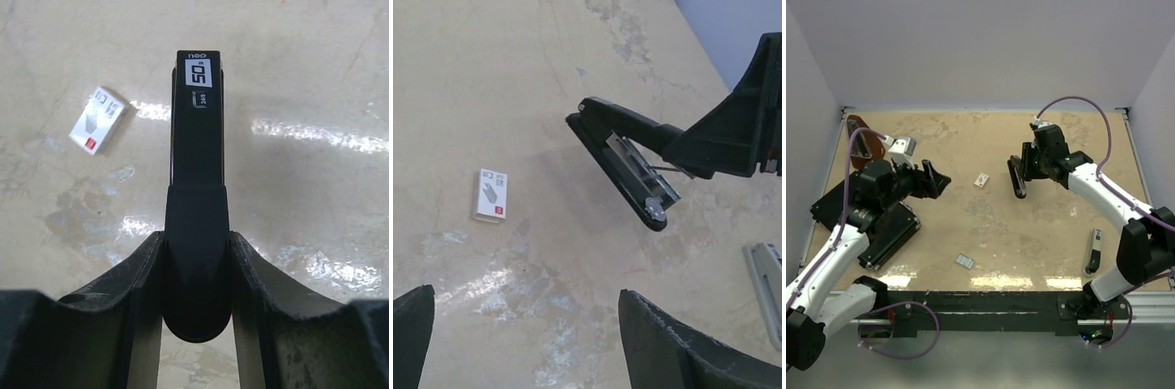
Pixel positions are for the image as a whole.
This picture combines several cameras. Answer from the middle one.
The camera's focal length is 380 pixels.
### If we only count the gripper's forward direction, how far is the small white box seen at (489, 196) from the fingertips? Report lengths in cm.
roughly 20.9 centimetres

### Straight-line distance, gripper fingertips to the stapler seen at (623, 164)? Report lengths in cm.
roughly 26.3 centimetres

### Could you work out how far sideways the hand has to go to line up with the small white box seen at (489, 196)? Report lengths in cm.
4.9 centimetres left

